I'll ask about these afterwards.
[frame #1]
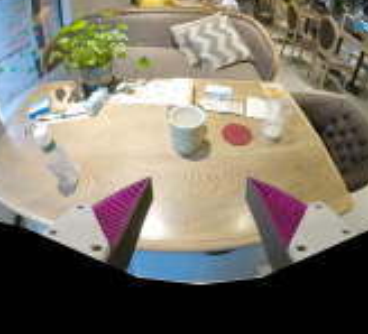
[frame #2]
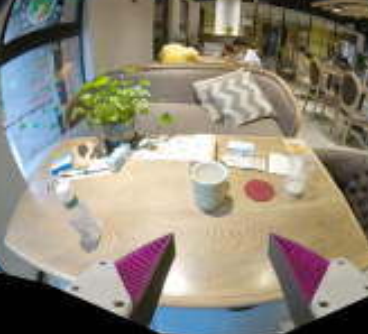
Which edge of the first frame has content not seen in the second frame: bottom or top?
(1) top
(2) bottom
(2)
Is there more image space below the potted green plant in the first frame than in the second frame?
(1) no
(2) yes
(2)
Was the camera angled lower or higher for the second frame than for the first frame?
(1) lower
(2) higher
(2)
